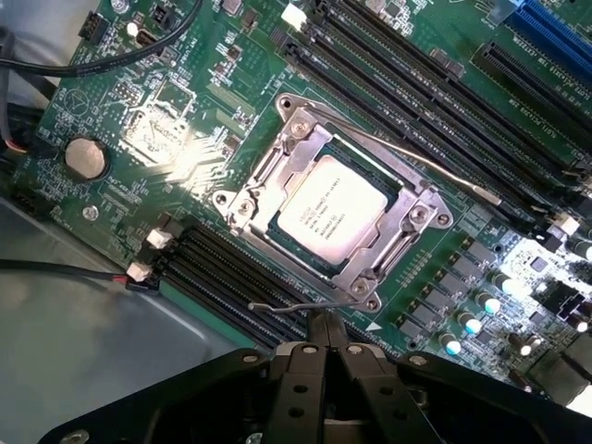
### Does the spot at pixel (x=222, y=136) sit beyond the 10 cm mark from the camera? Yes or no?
yes

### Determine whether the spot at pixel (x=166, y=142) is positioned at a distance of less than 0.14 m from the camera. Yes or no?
no

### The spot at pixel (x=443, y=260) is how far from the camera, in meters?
0.182 m

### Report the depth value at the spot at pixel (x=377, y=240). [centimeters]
17.4 cm

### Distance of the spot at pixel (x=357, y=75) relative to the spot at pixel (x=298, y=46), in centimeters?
3.0 cm

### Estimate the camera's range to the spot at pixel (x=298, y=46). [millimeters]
151 mm

